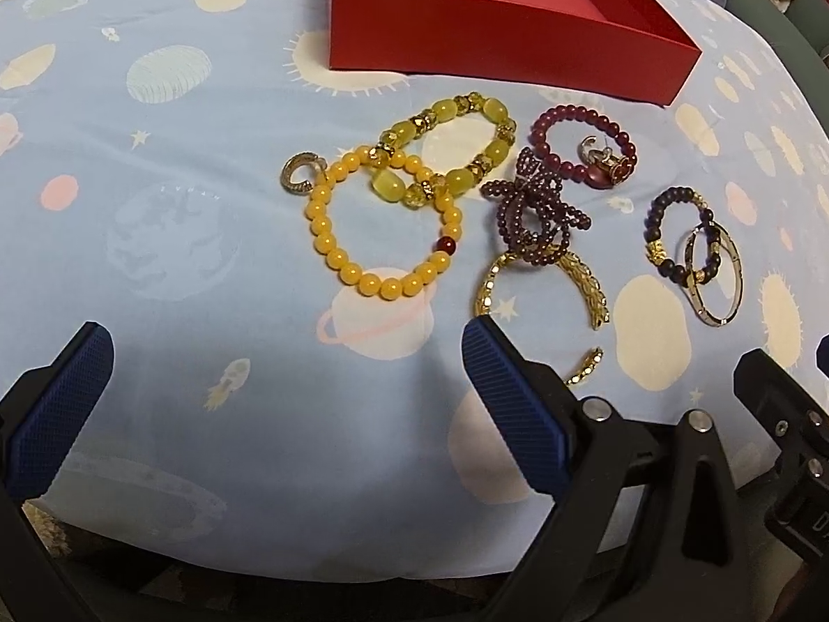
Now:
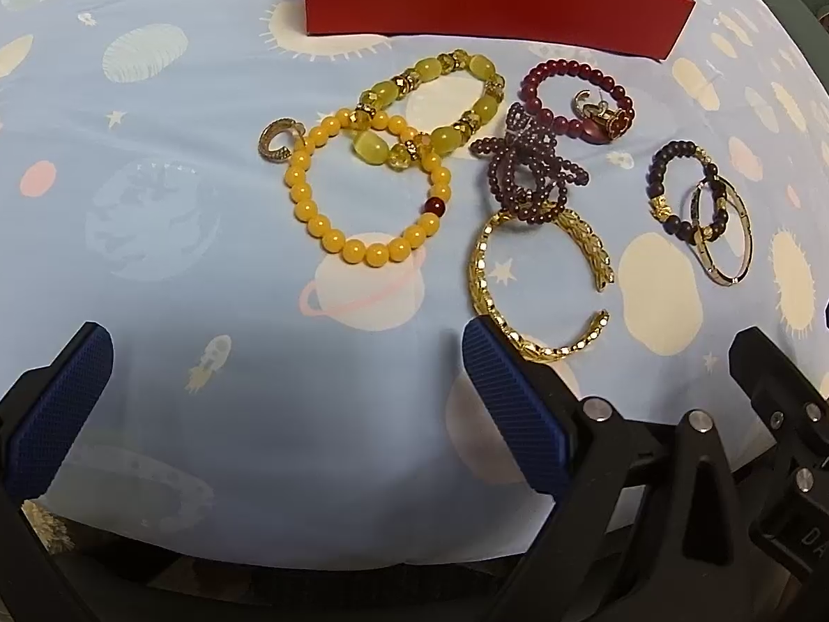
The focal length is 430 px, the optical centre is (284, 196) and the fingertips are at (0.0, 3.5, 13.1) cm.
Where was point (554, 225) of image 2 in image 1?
[556, 267]
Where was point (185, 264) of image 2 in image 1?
[205, 287]
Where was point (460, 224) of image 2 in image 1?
[469, 263]
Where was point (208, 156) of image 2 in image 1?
[231, 184]
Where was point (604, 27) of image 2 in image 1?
[612, 73]
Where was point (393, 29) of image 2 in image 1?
[412, 68]
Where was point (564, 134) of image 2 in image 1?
[569, 179]
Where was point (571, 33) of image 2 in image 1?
[581, 78]
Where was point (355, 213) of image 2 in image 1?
[372, 248]
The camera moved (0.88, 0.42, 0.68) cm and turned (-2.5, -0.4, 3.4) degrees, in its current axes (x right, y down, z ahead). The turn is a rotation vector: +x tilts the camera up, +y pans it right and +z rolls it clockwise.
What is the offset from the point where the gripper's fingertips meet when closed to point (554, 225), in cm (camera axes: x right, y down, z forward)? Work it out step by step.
Same point in image 1: (556, 267)
Lens distortion: too large to triangulate
Depth by eye: about 13.8 cm
Right of the camera: about 10.2 cm
Down from the camera: about 1.1 cm
Offset = (right, down, depth) - fingertips = (10.2, 1.1, 13.8) - (0.0, 3.5, 13.1) = (10.2, -2.4, 0.7) cm
Between the fingers? no
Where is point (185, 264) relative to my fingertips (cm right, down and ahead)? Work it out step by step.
Same point in image 1: (205, 287)
Lens distortion: small
Corrected for the turn = (205, 287) rotated by (2.5, 0.4, -3.4) degrees = (214, 272)
Disparity in x = 214 - 185 = 29 px
Pixels from centre = 214 - 284 = -70 px
Depth = (focal length * move right - pixels from centre * move ahead) / disparity = (430 * 0.88 - (-70) * 0.68) / 29 = (378.4 - (-47.6)) / 29 = 426 / 29 = 14.7 cm
Right of the camera = (x - centre x) * depth / focal length = (185 - 284) * 14.7 / 430 = -3.4 cm
Down from the camera = (y - centre y) * depth / focal length = (264 - 196) * 14.7 / 430 = 2.3 cm
Offset = (right, down, depth) - fingertips = (-3.4, 2.3, 14.7) - (0.0, 3.5, 13.1) = (-3.4, -1.2, 1.6) cm
Between the fingers? no
